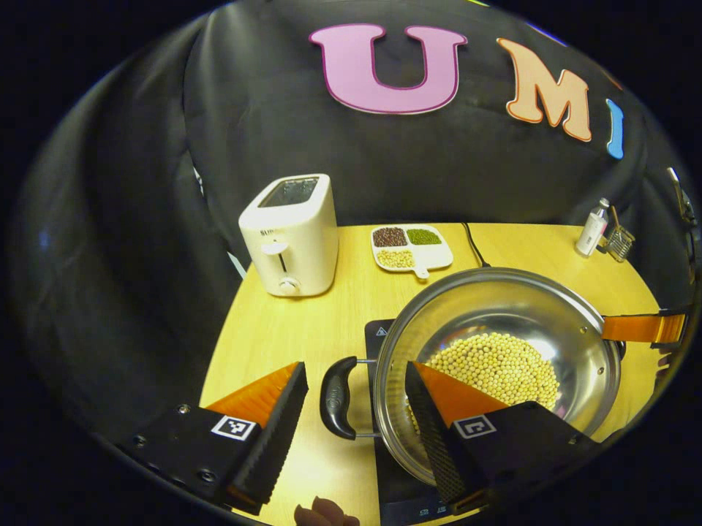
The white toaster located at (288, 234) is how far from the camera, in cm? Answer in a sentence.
Measured from the camera, the white toaster located at (288, 234) is 29.5 cm away.
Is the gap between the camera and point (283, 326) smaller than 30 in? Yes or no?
Yes
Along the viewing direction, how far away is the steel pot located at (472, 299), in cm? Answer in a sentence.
The steel pot located at (472, 299) lies at roughly 21.1 cm from the camera.
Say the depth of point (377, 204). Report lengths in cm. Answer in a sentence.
In this image, the depth of point (377, 204) is roughly 50.8 cm.
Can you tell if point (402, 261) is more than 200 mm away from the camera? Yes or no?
Yes
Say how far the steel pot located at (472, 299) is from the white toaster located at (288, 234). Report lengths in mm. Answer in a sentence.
A straight line from the steel pot located at (472, 299) to the white toaster located at (288, 234) would be 236 mm long.
